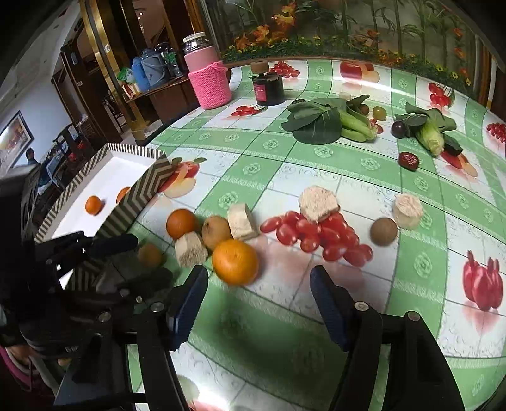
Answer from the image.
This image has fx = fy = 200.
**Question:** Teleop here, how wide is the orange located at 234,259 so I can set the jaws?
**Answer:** 3.3 cm

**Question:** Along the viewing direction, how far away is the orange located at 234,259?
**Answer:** 12.3 cm

